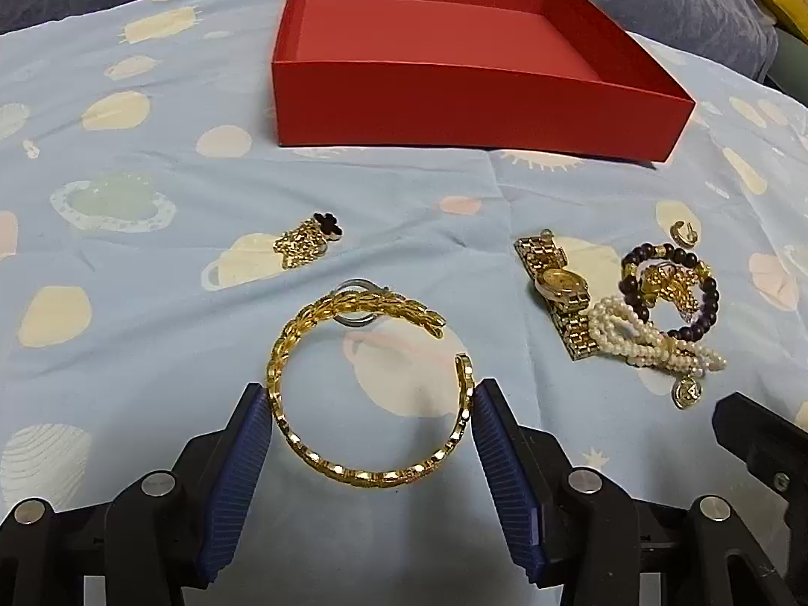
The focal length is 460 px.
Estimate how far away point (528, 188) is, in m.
0.225
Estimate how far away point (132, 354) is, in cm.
15.0
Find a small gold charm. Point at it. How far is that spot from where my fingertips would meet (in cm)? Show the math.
Where the fingertips would meet: at (374, 400), depth ≈ 13.1 cm
Small gold charm: at (299, 244), depth ≈ 18.9 cm
Forward = object depth - fingertip depth = 18.9 - 13.1 = 5.8 cm
Right of the fingertips ≈ -3.1 cm
Down from the fingertips ≈ -4.9 cm
Straight-line distance = sqrt(forward^2 + right^2 + down^2) = sqrt(5.8^2 + (-3.1)^2 + (-4.9)^2) = 8.2 cm
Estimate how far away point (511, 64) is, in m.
0.309
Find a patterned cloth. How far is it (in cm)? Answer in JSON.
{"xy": [59, 291], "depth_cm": 16.2}
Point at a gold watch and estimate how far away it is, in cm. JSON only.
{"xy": [564, 291], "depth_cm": 17.5}
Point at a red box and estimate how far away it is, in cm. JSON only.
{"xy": [394, 49], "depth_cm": 30.6}
